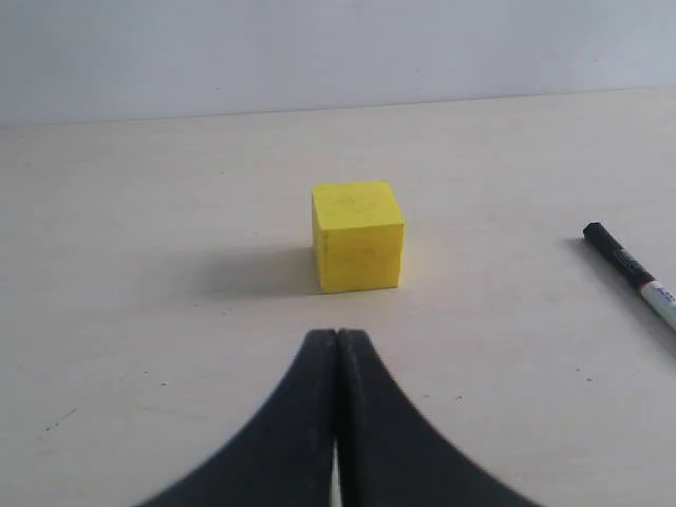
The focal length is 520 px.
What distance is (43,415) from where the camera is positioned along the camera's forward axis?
0.304 m

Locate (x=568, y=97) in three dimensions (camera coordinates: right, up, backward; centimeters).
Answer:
(29.4, 16.7, -66.3)

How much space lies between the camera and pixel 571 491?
0.865ft

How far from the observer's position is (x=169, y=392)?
1.035ft

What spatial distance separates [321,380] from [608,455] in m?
0.255

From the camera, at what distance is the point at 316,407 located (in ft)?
0.272

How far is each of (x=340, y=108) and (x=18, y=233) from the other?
377mm

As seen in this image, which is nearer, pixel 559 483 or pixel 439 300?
pixel 559 483

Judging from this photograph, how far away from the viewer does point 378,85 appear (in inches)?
24.95

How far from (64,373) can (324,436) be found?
12.16 inches

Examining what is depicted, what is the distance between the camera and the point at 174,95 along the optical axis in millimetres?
609

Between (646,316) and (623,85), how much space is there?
43.7 cm

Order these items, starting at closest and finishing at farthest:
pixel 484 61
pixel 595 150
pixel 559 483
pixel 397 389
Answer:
1. pixel 397 389
2. pixel 559 483
3. pixel 595 150
4. pixel 484 61

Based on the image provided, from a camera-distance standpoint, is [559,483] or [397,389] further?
[559,483]

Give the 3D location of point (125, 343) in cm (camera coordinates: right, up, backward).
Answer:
(-14.0, -7.5, -34.7)

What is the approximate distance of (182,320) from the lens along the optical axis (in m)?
0.363

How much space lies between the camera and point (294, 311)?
1.208 ft

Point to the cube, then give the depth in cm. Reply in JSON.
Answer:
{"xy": [357, 235], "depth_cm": 35.1}
